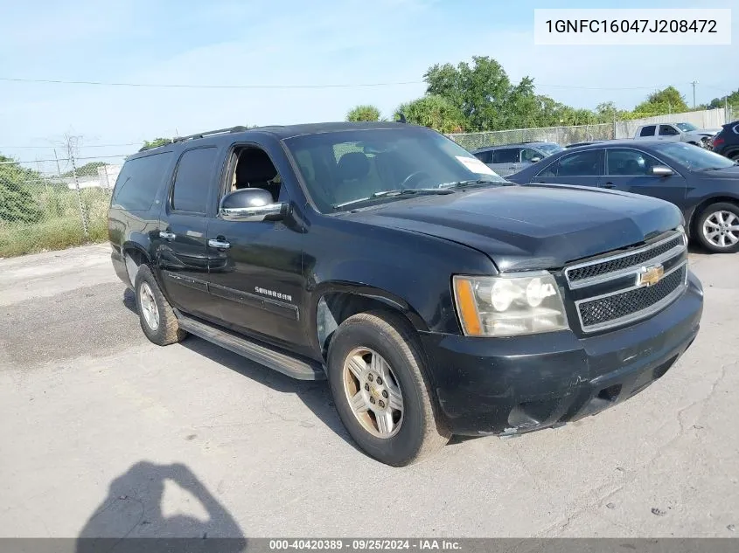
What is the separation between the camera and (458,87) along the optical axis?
48125 millimetres

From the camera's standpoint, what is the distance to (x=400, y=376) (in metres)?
3.14

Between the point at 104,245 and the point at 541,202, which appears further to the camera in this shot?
the point at 104,245

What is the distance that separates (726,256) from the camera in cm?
792

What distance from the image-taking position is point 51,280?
35.0ft

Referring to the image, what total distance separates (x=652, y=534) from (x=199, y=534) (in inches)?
82.8

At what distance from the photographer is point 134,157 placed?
21.8 ft

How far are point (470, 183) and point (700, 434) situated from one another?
2.13 meters

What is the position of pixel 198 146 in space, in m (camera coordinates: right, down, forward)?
(-1.44, -1.09, 5.21)

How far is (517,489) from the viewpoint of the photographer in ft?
10.3

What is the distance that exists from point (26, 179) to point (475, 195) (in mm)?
14937

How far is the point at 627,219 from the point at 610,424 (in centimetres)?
127

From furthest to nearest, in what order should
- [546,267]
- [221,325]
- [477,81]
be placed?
1. [477,81]
2. [221,325]
3. [546,267]

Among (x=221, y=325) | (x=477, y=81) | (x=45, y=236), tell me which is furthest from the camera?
(x=477, y=81)

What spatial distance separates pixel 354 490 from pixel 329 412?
102 cm

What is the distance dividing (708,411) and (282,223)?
2849 mm

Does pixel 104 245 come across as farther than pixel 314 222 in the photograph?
Yes

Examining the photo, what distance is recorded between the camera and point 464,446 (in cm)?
361

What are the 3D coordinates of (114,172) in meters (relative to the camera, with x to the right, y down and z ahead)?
(-8.95, -3.65, 21.77)

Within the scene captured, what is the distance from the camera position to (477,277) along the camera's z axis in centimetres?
282

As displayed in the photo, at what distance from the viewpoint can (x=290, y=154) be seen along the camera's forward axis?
412cm

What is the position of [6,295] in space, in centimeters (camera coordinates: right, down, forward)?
(-565, 30, 966)

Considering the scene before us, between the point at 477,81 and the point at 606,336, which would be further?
the point at 477,81
